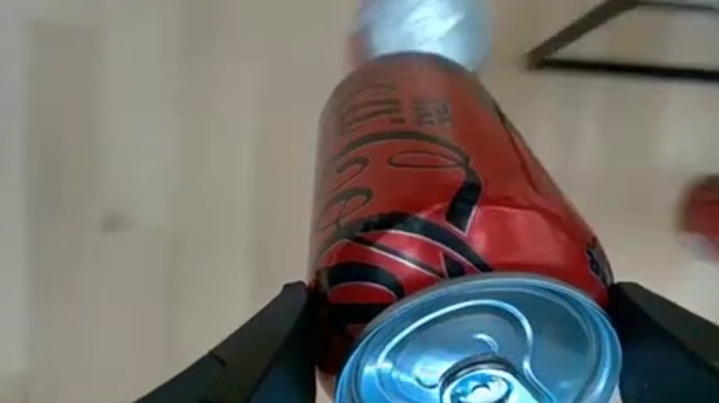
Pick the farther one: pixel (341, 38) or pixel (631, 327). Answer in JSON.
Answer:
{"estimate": "pixel (341, 38)"}
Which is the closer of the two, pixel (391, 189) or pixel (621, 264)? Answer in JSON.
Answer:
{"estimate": "pixel (391, 189)"}
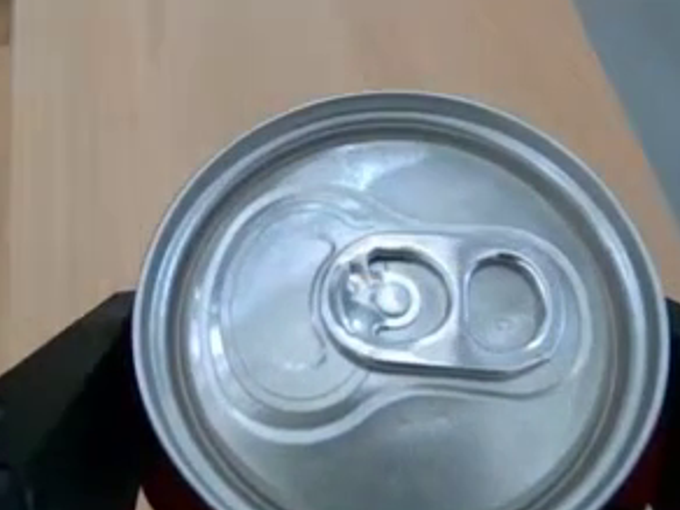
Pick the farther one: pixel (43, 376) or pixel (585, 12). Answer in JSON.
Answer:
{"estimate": "pixel (585, 12)"}
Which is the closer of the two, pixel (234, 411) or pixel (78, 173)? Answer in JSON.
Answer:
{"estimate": "pixel (234, 411)"}
